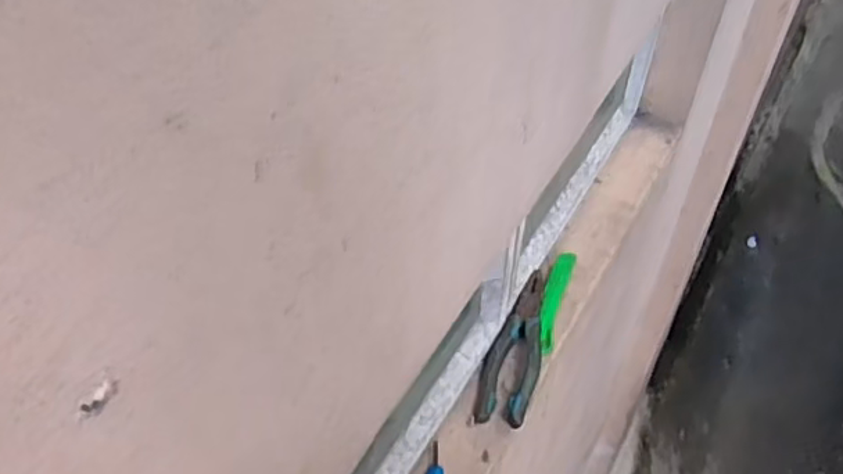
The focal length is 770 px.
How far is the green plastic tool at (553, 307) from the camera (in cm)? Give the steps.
Edge pixels: (569, 252), (542, 354)
Actual size parallel to the image plane ≈ 12.5 cm
Size in the image = √((569 − 542)² + (354 − 252)²) = 106 px
Depth = focal length × actual size ÷ size in the image = 770 × 12.5 ÷ 106 = 90.8 cm
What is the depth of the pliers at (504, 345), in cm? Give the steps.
Edge pixels: (532, 274), (489, 420)
Actual size parallel to the image plane ≈ 17.0 cm
Size in the image = √((532 − 489)² + (420 − 274)²) = 152 px
Depth = focal length × actual size ÷ size in the image = 770 × 17.0 ÷ 152 = 86.1 cm
